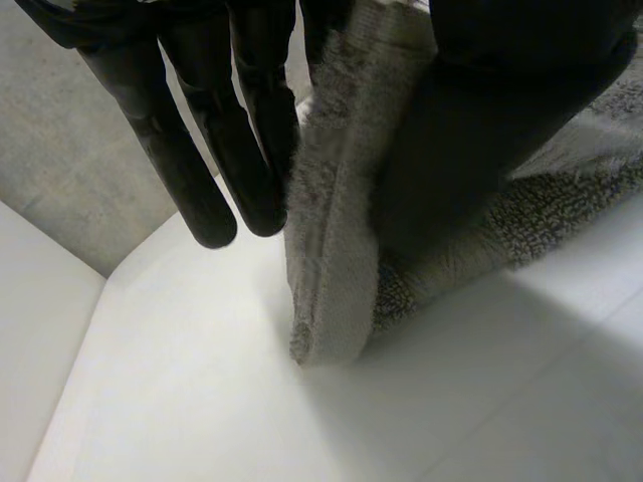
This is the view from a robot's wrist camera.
- Please verify whether the lens is less than 500 mm from the surface at (19, 443).
- yes
- What is the depth value of the surface at (301, 56) in mm? Reply in plain English.
- I'd estimate 570 mm.
- Calculate the distance from the surface at (126, 167) to the surface at (31, 44). [mm] Reply in plain English.
- Around 173 mm.
- What's the camera depth reading for the surface at (31, 44) in mm? Reply in plain English.
- Close to 475 mm.
- For this image, is the camera closer to the surface at (31, 436) or not, when compared with the surface at (126, 167)?
- yes
- Which sits further from the lens, the surface at (66, 428) or the surface at (43, 278)? Reply in plain English.
- The surface at (43, 278), by depth.
- how far between the surface at (301, 56) and the surface at (66, 428)
[mm] Reply in plain English.
- 522 mm
- How much is the distance from the surface at (43, 278) to the surface at (19, 443) in mm? Reply in plain English.
- 225 mm
